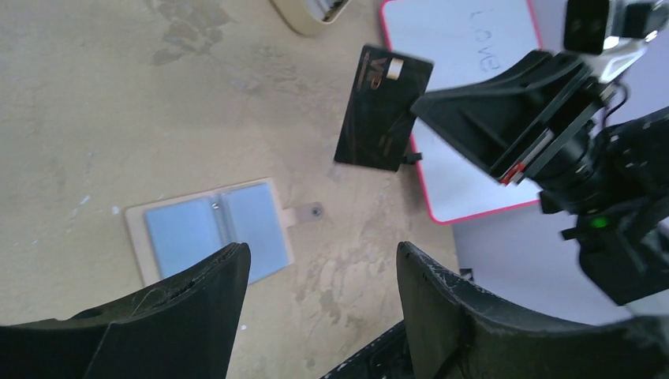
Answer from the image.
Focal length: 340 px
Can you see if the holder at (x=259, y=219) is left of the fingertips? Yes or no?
yes
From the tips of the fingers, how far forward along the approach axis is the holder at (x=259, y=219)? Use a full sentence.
For the fingertips to be even with the holder at (x=259, y=219), the arm must advance 5.6 inches.
